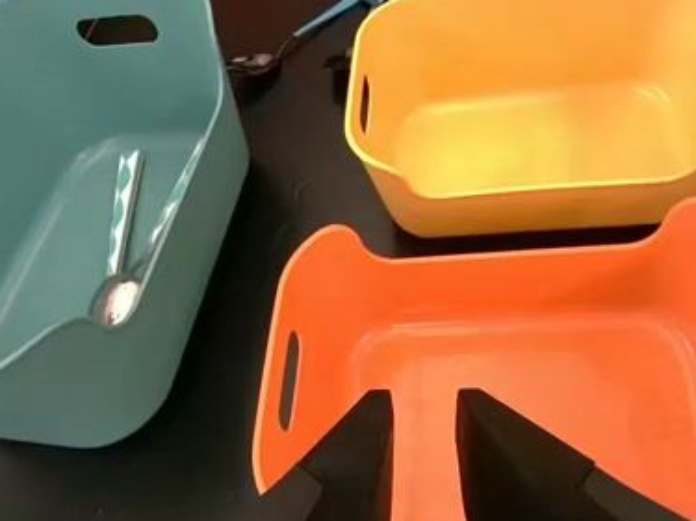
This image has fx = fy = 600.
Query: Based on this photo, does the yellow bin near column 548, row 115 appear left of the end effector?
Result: No
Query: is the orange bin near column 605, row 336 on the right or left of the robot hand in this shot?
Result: Right
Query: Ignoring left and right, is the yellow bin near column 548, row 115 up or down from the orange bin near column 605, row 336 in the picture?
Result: Up
